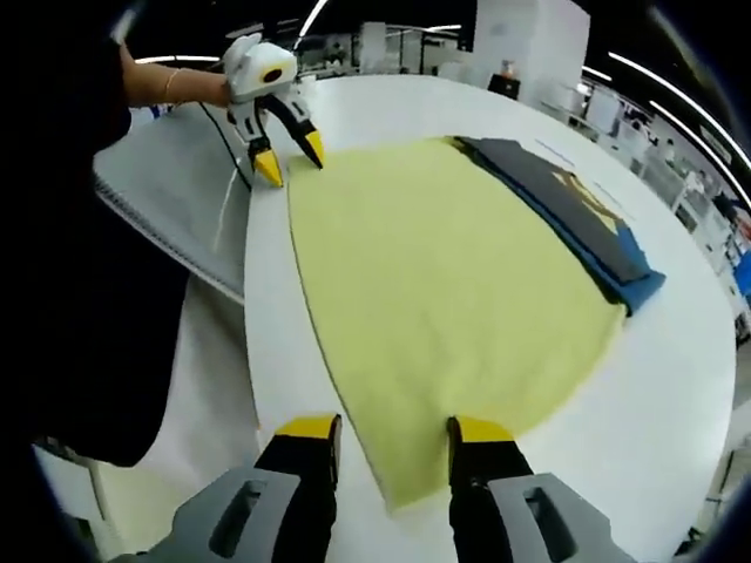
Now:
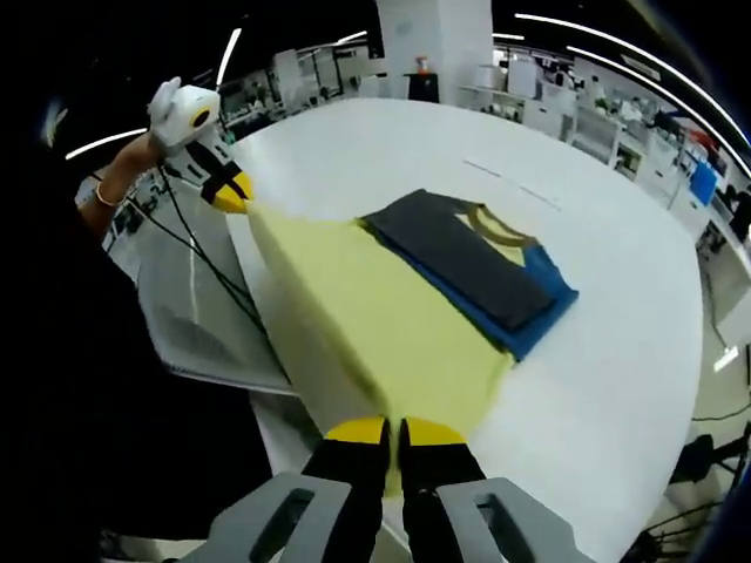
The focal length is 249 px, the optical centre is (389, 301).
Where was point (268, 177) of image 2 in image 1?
[326, 103]
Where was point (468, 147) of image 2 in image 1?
[544, 136]
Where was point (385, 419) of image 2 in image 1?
moved
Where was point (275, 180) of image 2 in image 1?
[332, 105]
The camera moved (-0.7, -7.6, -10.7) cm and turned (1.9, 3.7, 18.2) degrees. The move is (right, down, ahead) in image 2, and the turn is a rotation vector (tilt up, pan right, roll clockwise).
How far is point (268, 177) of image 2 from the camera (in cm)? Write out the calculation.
Match in image 1: (326, 103)
Lens distortion: too large to triangulate
Estimated depth ≈ 63.6 cm
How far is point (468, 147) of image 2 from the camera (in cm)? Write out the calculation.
Match in image 1: (544, 136)
Lens distortion: too large to triangulate
Estimated depth ≈ 60.3 cm
